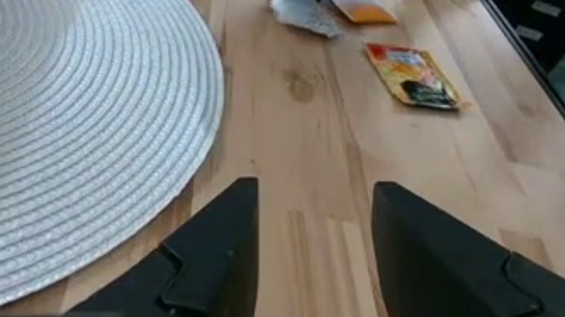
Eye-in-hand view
The surface at (x=489, y=102) sits four hundred fifty-two millimetres from the camera.
The distance from the camera to the surface at (x=33, y=214) is two hundred twenty-five millimetres.
For the surface at (x=284, y=246) versus the surface at (x=34, y=243), the deeper object is the surface at (x=284, y=246).
The estimated depth of the surface at (x=423, y=222) from the camera is eighty-six millimetres.
